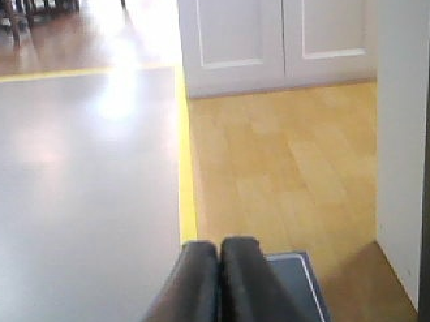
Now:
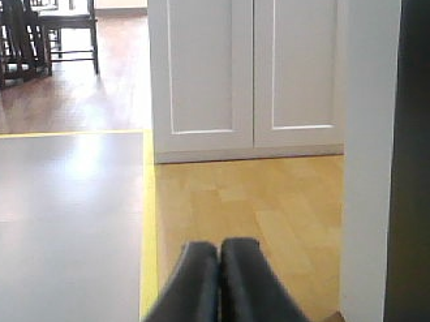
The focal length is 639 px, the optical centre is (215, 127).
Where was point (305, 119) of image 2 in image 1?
[337, 45]
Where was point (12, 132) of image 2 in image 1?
[45, 71]
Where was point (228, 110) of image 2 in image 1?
[258, 40]
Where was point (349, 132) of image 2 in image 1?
[383, 62]
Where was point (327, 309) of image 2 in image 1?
[363, 239]
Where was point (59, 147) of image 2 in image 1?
[92, 85]
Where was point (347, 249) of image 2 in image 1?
[382, 179]
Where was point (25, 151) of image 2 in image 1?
[59, 91]
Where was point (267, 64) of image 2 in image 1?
out of view
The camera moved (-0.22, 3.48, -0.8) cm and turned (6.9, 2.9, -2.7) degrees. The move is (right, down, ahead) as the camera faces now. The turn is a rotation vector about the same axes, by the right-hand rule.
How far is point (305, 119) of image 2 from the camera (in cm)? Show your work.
Match in image 1: (337, 45)
Lens distortion: small
Corrected for the turn = (337, 45) rotated by (-6.9, -2.9, 2.7) degrees = (305, 128)
Disparity in y = 128 - 119 = 9 px, too small to triangulate
Depth by eye ≈ 268.5 cm
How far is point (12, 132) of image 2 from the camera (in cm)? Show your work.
Match in image 1: (45, 71)
Lens distortion: small
Corrected for the turn = (45, 71) rotated by (-6.9, -2.9, 2.7) degrees = (12, 139)
Disparity in y = 139 - 132 = 7 px, too small to triangulate
Depth by eye ≈ 319.8 cm
